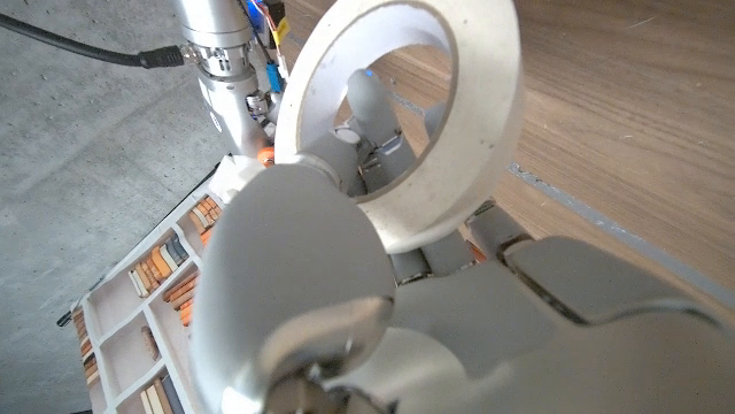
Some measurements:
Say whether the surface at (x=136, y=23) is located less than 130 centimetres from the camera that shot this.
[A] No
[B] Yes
B

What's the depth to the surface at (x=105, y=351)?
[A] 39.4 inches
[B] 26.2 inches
B

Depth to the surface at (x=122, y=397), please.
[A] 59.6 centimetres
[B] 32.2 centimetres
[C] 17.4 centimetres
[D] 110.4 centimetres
A

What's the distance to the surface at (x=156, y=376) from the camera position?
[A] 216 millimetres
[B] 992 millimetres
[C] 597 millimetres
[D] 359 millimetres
C

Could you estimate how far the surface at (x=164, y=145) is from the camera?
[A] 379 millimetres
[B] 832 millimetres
B

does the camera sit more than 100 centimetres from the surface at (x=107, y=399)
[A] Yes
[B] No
B

